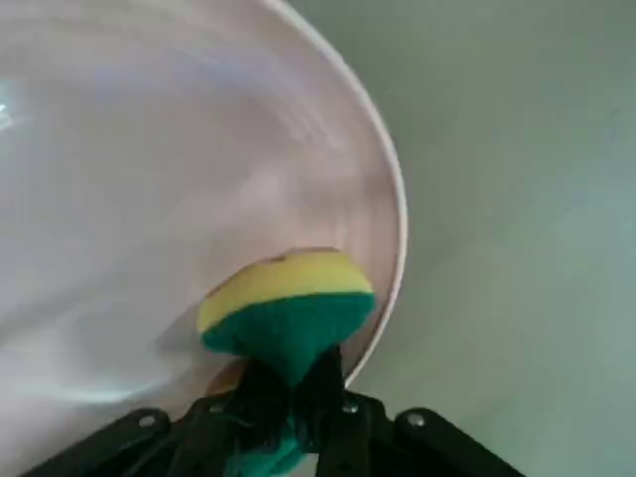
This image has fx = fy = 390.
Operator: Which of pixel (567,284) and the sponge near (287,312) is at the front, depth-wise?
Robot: sponge near (287,312)
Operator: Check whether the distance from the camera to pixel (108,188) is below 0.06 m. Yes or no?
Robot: No
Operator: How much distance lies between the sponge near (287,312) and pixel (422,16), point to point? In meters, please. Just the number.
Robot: 0.116
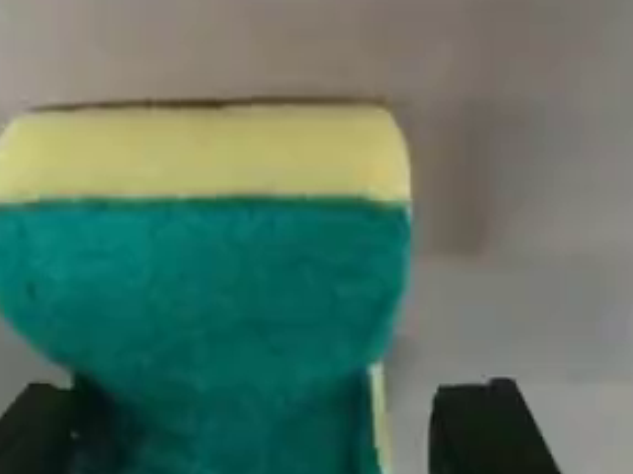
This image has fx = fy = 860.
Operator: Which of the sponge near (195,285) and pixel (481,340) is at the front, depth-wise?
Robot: sponge near (195,285)
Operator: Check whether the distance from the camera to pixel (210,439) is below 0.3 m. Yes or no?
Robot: Yes
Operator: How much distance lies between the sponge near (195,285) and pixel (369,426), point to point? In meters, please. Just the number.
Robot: 0.043
